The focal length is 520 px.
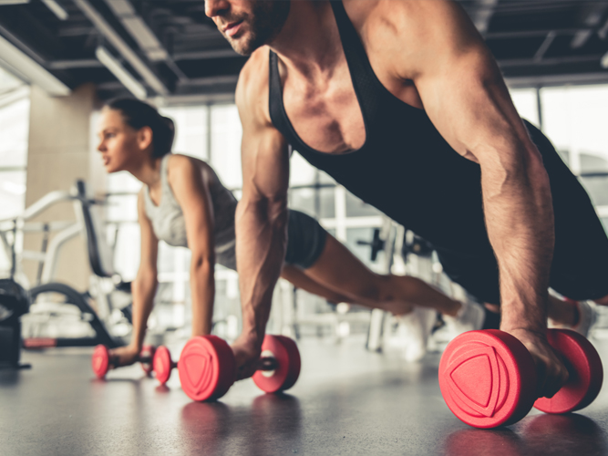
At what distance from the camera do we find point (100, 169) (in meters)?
7.32

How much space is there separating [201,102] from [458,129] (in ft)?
22.3

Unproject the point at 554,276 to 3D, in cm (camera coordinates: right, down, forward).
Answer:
(58, 11, 120)

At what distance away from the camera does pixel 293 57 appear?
3.47 ft

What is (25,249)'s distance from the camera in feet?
23.0

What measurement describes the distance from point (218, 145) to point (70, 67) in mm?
2173

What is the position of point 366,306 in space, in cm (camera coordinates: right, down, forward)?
(26, 32, 212)

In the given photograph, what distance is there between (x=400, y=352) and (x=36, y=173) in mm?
5990

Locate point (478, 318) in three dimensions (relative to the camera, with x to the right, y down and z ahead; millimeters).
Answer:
(743, 387, 2203)

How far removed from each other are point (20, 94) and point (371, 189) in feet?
25.2

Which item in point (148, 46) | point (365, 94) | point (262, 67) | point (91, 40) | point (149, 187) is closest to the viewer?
point (365, 94)

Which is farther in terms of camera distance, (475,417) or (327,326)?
(327,326)

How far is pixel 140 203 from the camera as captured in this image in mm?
1911

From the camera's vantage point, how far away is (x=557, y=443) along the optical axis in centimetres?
65

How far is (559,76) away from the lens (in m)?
6.64

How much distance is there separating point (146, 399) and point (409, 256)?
2578 mm

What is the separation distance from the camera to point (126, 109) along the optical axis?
179 centimetres

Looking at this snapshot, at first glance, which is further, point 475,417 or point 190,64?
point 190,64

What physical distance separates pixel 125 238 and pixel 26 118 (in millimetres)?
2147

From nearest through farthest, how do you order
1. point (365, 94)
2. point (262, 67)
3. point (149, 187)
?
1. point (365, 94)
2. point (262, 67)
3. point (149, 187)

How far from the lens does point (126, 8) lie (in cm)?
476

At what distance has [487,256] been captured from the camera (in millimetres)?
1279

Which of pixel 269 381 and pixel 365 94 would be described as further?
pixel 269 381
